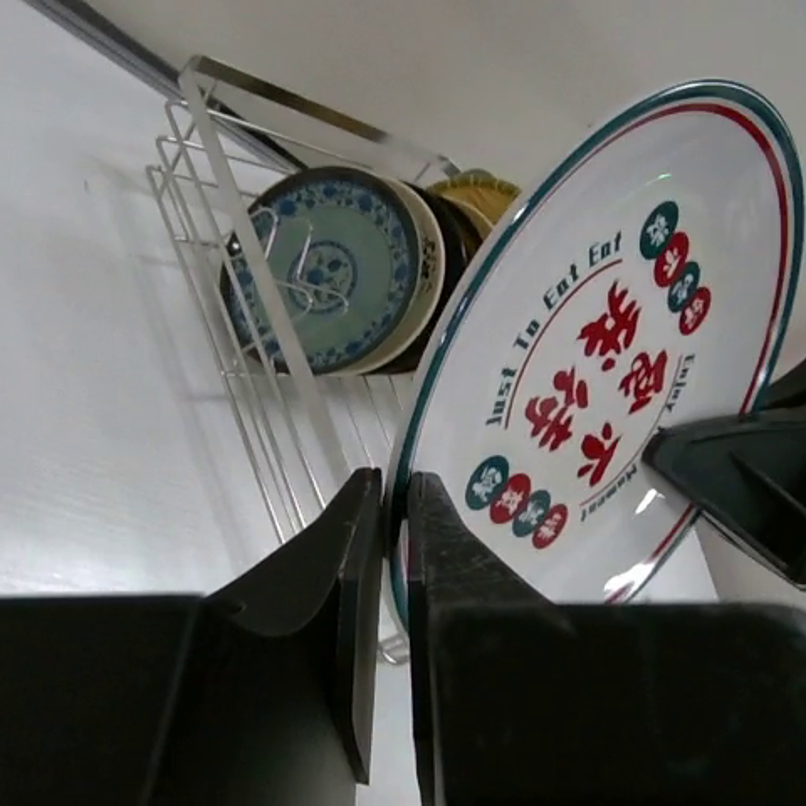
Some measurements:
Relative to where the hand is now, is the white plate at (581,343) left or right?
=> right
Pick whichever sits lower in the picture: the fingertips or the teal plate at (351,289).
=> the fingertips
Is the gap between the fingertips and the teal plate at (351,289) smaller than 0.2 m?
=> no
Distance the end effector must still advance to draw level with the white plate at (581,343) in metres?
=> 0.050 m
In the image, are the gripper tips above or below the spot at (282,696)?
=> above
